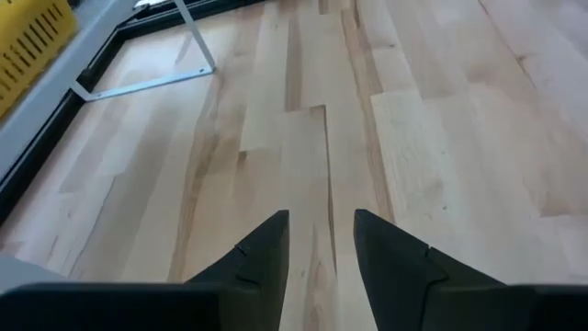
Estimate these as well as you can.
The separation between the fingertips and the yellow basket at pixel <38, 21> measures 205 mm.
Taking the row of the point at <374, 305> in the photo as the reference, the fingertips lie above it.
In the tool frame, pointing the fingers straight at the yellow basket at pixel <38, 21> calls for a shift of 163 mm left and 78 mm up.
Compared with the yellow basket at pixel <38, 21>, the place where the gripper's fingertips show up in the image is lower.
